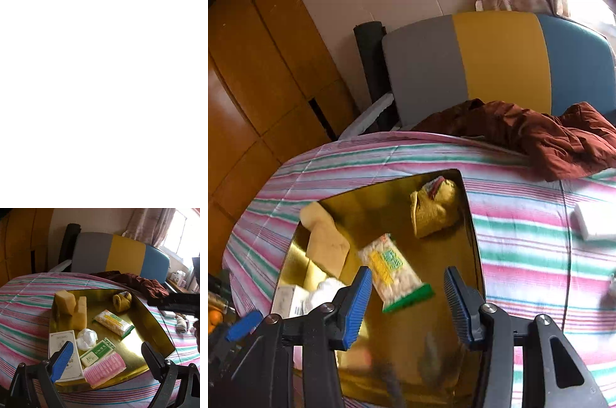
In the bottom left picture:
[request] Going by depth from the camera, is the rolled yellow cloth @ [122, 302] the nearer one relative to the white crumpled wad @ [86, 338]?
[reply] No
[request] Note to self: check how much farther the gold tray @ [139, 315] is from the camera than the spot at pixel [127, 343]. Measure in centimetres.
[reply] 7
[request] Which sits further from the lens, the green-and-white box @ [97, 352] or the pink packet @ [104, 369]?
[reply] green-and-white box
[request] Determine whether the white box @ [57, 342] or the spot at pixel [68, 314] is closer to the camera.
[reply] white box @ [57, 342]
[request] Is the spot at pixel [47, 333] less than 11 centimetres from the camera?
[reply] No
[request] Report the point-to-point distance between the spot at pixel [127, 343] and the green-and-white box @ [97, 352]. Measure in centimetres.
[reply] 10
